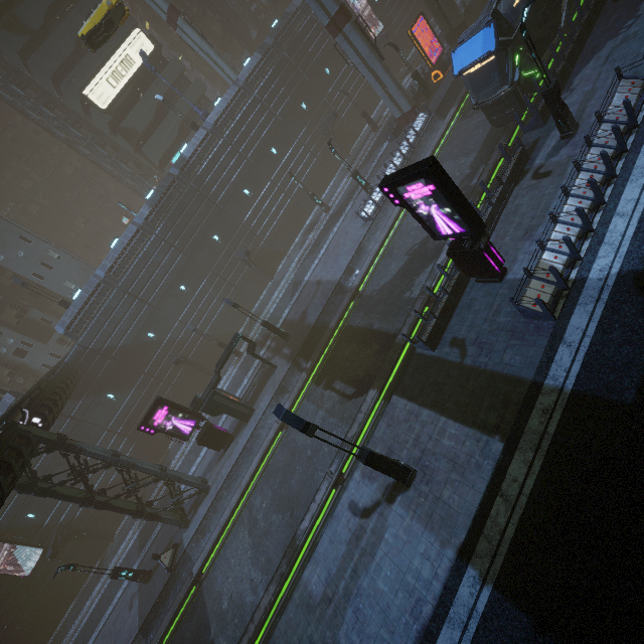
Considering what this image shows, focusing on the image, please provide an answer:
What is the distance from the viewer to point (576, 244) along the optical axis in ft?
36.8

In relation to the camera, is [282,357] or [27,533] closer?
[282,357]

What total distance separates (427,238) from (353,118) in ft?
92.0

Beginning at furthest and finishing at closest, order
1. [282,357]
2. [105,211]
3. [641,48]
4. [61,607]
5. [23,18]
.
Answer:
[105,211]
[23,18]
[61,607]
[282,357]
[641,48]

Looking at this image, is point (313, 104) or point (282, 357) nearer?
point (282, 357)

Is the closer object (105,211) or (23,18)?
(23,18)

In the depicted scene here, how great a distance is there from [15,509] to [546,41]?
167 feet

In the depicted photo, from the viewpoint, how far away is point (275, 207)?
3591cm

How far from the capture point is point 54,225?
5822 centimetres

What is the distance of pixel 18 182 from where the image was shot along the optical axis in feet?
177

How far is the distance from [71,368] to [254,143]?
91.2 feet

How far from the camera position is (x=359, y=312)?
21578 millimetres

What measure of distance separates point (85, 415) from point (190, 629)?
20416 millimetres

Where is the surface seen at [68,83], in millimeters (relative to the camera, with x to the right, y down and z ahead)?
(-27631, -26093, 35156)

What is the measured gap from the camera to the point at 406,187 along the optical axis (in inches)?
436

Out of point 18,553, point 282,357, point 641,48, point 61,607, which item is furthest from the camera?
point 61,607

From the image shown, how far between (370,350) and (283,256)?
22134 mm

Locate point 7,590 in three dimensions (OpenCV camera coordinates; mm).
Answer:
(-27237, 23228, 27891)

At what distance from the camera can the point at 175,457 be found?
98.6 feet

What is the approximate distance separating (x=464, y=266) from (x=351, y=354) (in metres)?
8.84

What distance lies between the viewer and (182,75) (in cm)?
4144

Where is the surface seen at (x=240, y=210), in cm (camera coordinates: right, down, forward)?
(-864, -1186, 3434)

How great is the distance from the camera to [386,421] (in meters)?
13.7
